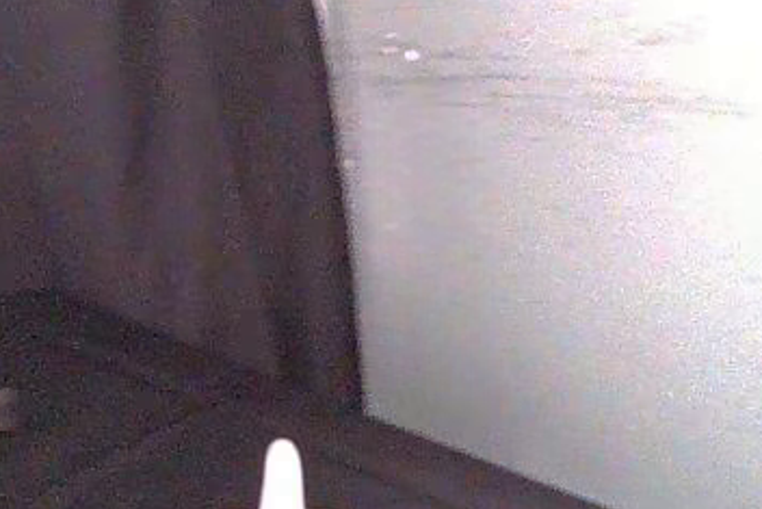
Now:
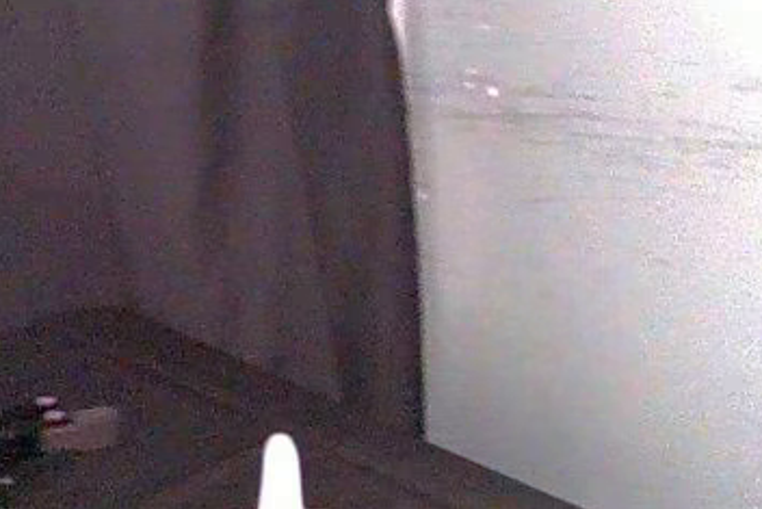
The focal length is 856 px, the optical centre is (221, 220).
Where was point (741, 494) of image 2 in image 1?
[662, 441]
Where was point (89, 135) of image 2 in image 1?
[7, 116]
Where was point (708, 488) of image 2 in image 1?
[632, 437]
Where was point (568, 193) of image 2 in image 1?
[487, 155]
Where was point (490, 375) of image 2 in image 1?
[422, 338]
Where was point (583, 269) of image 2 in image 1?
[505, 229]
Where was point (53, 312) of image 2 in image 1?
out of view
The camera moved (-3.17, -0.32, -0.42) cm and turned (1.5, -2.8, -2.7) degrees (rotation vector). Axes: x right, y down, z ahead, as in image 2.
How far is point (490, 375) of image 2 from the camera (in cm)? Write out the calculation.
Same point in image 1: (422, 338)
Lens distortion: small
Corrected for the turn = (422, 338) rotated by (-1.5, 2.8, 2.7) degrees = (461, 373)
Disparity in x = 461 − 490 = -29 px
Pixels from centre = 461 − 221 = 240 px
Depth = (focal length × move right − pixels from centre × move ahead) ÷ disparity = (856 × (-3.17) − 240 × (-0.42)) ÷ (-29) = (-2713.52 − (-100.8)) ÷ (-29) = -2612.72 ÷ (-29) = 90.1 cm
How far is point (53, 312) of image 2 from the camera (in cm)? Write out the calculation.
Same point in image 1: out of view, so can't triangulate
Estimated depth ≈ 84.9 cm
